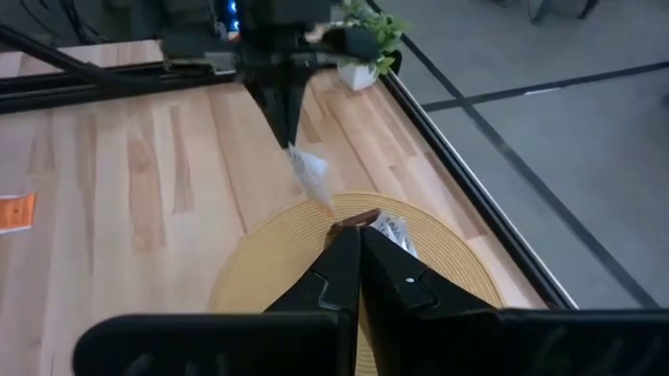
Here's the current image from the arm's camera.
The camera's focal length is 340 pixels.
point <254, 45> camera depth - 27.5 cm
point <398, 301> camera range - 6.4 cm
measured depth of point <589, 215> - 169.2 cm
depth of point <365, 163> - 57.1 cm
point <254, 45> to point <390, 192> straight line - 32.9 cm
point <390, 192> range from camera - 53.6 cm
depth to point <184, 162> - 53.3 cm
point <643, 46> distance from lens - 288.0 cm
